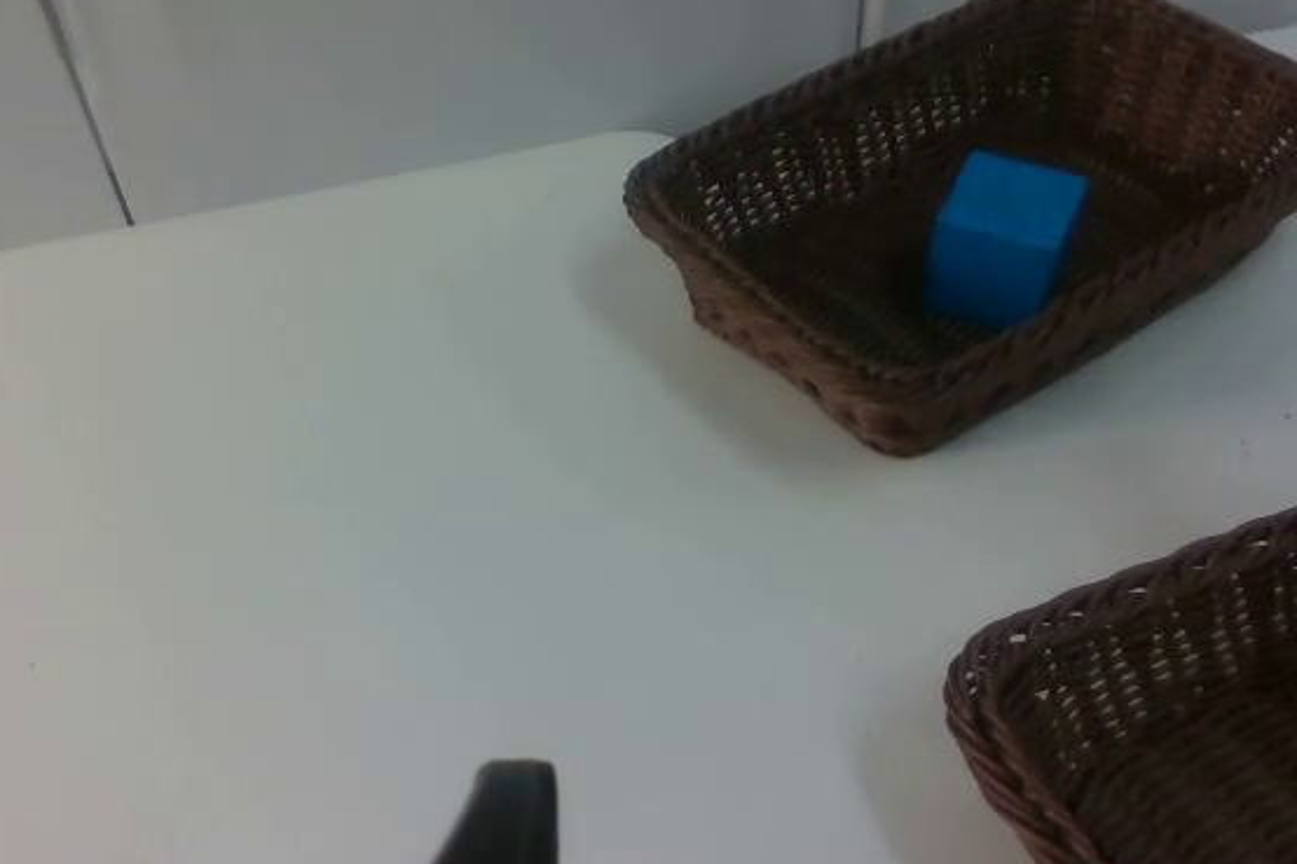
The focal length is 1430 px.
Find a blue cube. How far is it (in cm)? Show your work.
Pixel: (1005, 240)
Opposite edges: (972, 323), (1025, 163)
Apparent size = sqrt((1025 - 972)^2 + (323 - 163)^2) = 169 px
Real size ≈ 7.0 cm
Depth = focal length * real size / apparent size = 1430 * 7.0 / 169 = 59.2 cm
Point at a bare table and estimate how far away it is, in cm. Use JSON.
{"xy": [268, 532], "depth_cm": 59.8}
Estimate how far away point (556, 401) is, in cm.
63.9
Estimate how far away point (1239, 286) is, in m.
0.65
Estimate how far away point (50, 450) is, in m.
0.64
